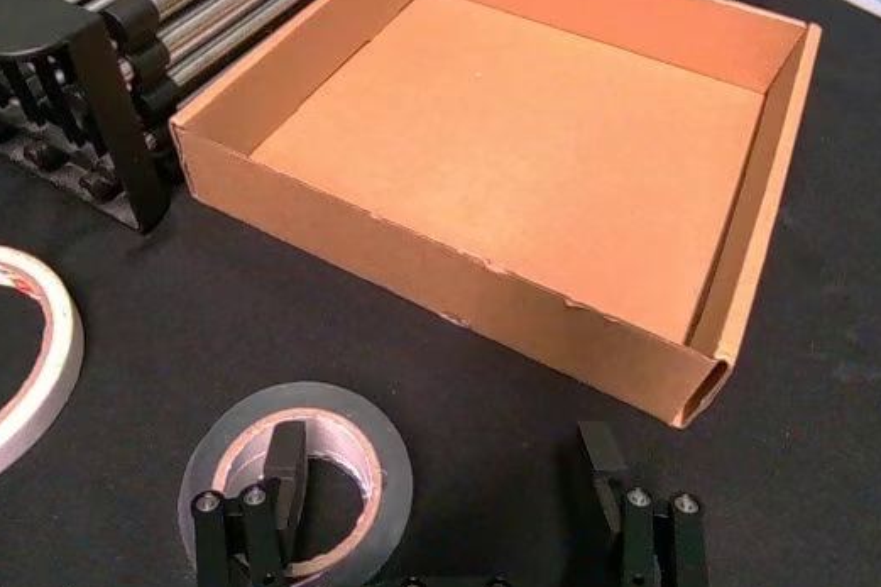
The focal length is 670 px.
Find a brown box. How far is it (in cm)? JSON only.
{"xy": [536, 139], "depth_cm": 29.5}
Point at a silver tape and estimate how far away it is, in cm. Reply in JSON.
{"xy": [352, 435], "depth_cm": 18.8}
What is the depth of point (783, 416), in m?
0.213
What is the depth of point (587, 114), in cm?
30.8
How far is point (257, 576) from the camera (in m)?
0.143
